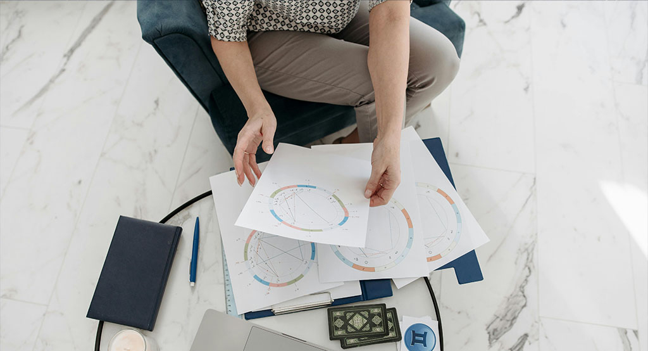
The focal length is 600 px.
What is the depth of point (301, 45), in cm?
142.8
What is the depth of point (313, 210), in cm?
117.1
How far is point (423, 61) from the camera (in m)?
1.473
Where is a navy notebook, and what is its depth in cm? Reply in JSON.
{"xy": [134, 273], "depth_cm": 119.6}
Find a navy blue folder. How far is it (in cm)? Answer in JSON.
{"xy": [383, 286], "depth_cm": 116.6}
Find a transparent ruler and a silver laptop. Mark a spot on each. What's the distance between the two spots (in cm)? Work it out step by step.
Transparent ruler: at (228, 291), depth ≈ 118.5 cm
Silver laptop: at (242, 335), depth ≈ 111.7 cm
Difference in the image plane ≈ 7.8 cm
Depth difference = 118.5 − 111.7 = 6.8 cm
Distance = √(difference in the image plane² + depth difference²) = √(7.8² + 6.8²) = 10.3 cm
